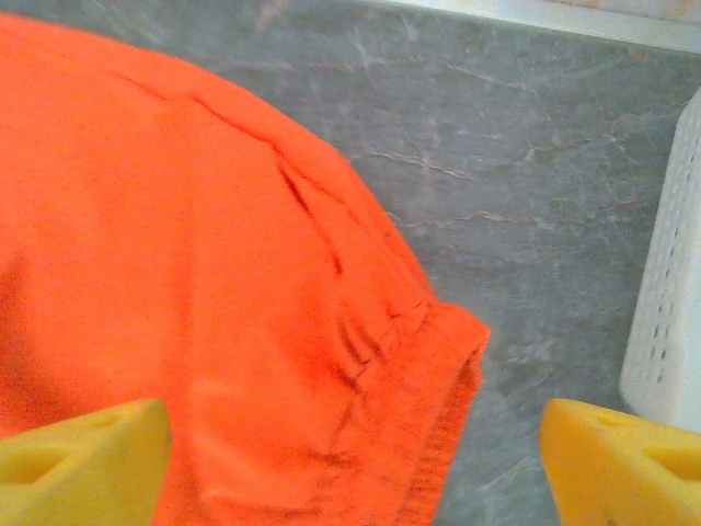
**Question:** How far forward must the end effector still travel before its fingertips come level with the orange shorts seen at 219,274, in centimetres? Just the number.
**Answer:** 13.7

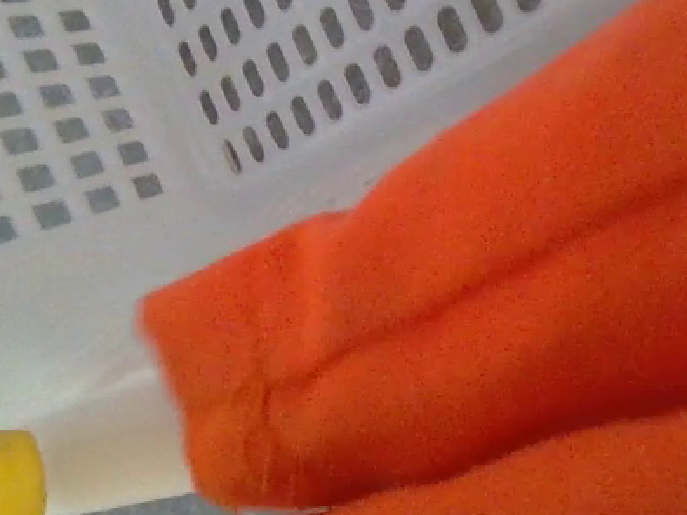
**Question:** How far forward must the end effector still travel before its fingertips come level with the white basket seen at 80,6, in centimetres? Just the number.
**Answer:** 13.5

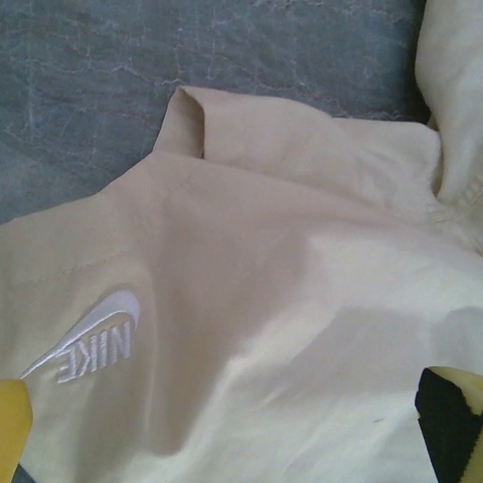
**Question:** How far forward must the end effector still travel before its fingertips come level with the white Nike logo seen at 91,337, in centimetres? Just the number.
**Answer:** 5.2

